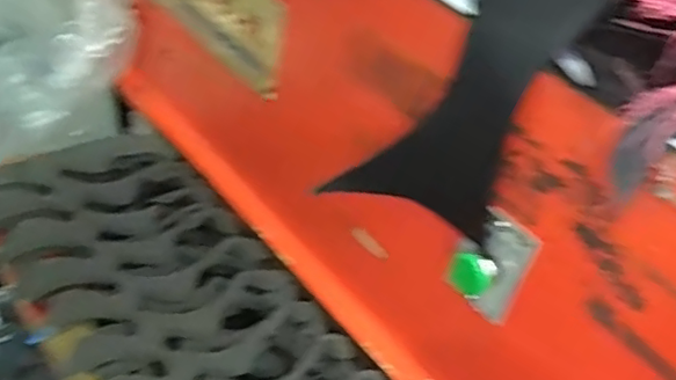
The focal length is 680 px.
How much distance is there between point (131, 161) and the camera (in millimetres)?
828

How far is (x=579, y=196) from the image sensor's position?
45.1 cm

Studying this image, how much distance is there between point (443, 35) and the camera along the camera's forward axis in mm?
554

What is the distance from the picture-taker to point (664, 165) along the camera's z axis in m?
0.392

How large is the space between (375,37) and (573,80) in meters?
0.187

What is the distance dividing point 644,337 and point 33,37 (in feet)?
2.271

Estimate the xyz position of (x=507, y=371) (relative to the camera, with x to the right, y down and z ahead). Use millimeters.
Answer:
(164, 177, 648)

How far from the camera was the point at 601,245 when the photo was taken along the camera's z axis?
45.1cm

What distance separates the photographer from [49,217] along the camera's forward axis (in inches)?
28.59

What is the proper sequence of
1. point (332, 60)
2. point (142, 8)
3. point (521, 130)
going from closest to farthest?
point (521, 130), point (332, 60), point (142, 8)

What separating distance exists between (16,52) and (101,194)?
0.578ft

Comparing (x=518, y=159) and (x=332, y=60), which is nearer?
(x=518, y=159)

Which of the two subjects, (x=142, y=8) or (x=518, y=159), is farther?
(x=142, y=8)

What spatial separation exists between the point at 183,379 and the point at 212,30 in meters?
0.387

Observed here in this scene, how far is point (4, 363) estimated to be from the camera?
3.001 ft

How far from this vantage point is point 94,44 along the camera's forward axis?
0.817 meters

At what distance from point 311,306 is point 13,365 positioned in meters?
0.487

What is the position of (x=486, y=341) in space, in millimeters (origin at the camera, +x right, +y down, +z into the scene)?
(147, 151, 665)

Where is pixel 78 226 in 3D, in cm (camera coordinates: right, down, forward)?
(-27.6, 4.1, 72.5)

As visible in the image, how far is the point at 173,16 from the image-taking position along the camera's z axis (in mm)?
855

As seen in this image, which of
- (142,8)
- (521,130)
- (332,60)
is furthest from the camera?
(142,8)

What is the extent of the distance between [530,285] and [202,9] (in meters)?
0.460
